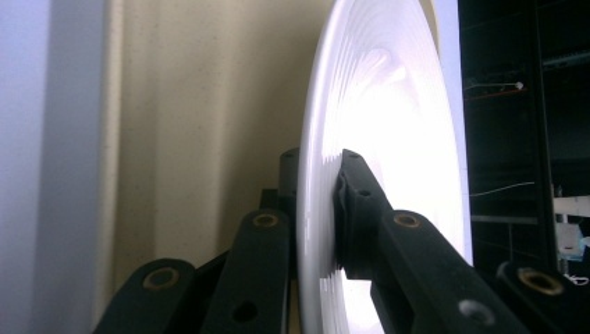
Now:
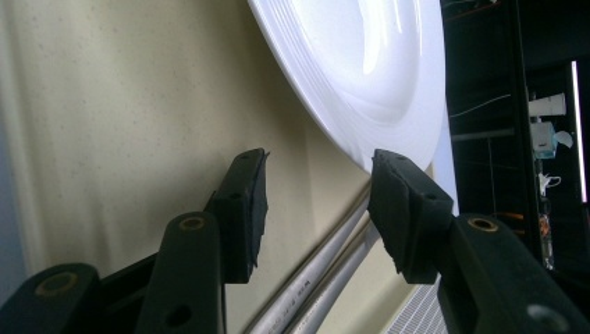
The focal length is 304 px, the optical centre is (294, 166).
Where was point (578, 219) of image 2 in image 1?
out of view
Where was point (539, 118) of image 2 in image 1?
[565, 218]
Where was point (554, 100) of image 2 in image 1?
[581, 202]
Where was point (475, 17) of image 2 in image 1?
[500, 101]
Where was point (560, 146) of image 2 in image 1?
[588, 250]
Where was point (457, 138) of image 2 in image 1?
[476, 217]
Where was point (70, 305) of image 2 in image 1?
on the gripper
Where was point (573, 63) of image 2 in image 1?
out of view
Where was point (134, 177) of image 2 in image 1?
out of view
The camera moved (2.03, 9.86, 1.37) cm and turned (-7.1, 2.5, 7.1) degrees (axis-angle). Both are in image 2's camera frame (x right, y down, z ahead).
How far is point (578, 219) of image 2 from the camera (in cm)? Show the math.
In image 1: out of view, so can't triangulate
Depth by eye ~ 133.0 cm
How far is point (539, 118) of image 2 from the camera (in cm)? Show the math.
In image 1: (565, 218)
Lens distortion: small
Without the rotation = (565, 218) rotated by (7.1, -2.5, -7.1) degrees = (542, 147)
Shift in y = 147 - 118 = 29 px
Pixels from centre = 147 - 166 = -19 px
Depth = (focal length * move down - pixels from centre * move ahead) / shift = (304 * 9.86 - (-19) * 1.37) / 29 = (2997.44 - (-26.03)) / 29 = 3023.47 / 29 = 104.3 cm
